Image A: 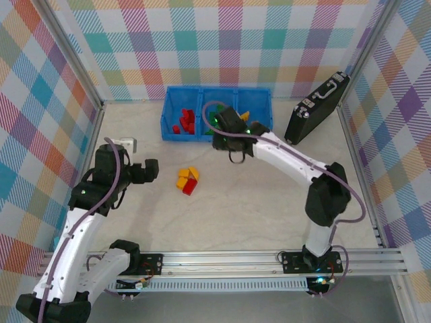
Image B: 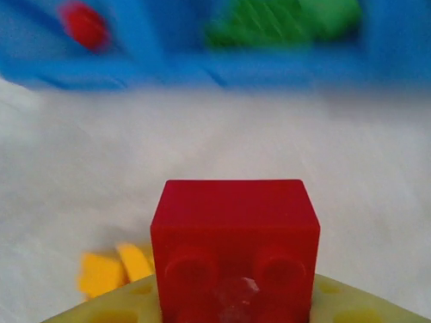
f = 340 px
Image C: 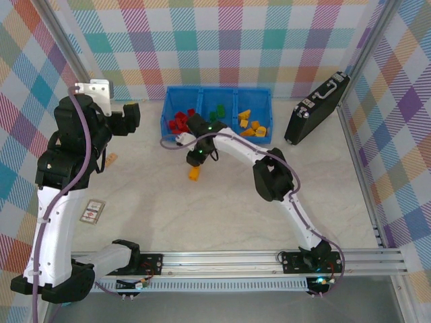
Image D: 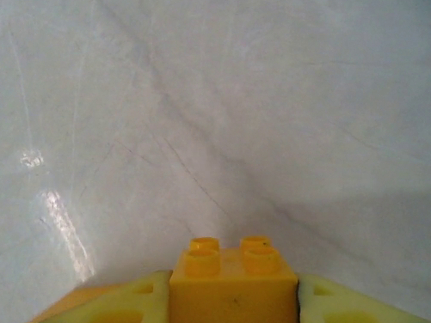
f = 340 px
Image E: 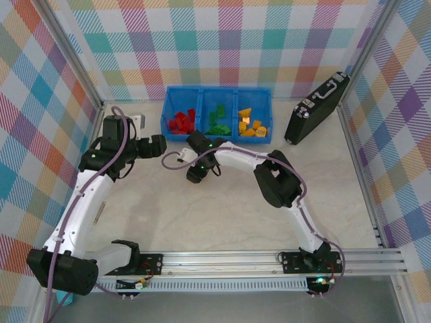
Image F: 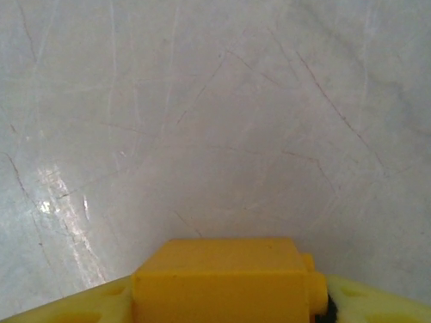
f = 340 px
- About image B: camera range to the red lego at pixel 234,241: 6.2 centimetres
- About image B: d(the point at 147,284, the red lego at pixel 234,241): 3.4 centimetres
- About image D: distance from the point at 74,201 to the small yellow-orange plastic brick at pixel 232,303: 8.6 centimetres
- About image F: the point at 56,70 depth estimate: 10.9 centimetres
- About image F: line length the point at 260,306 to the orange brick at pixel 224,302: 0.8 centimetres
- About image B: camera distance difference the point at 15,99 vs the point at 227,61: 14.2 centimetres
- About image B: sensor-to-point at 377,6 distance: 16.7 centimetres
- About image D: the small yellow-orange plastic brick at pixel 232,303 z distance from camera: 7.8 centimetres
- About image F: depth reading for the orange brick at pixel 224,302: 7.2 centimetres
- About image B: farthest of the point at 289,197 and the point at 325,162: the point at 325,162
